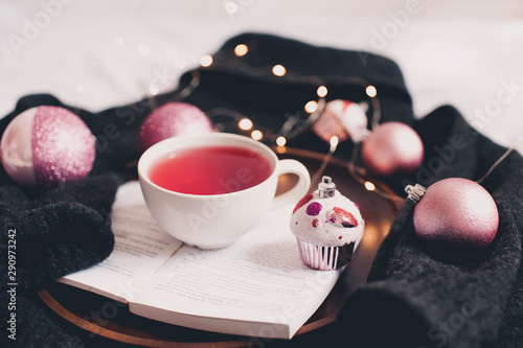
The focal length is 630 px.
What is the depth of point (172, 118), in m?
0.608
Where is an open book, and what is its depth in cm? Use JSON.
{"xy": [207, 276], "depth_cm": 46.5}
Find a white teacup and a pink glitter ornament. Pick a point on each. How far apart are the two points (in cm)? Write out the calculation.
White teacup: at (215, 208), depth: about 45.9 cm
Pink glitter ornament: at (455, 213), depth: about 45.7 cm
Gap in the image plane: about 17.4 cm
Depth gap = 45.9 - 45.7 = 0.2 cm
Distance = sqrt(gap in the image plane^2 + depth gap^2) = sqrt(17.4^2 + 0.2^2) = 17.4 cm
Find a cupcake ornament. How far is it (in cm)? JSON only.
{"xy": [326, 227], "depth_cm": 45.7}
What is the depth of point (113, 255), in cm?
49.1
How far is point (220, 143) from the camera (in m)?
0.546
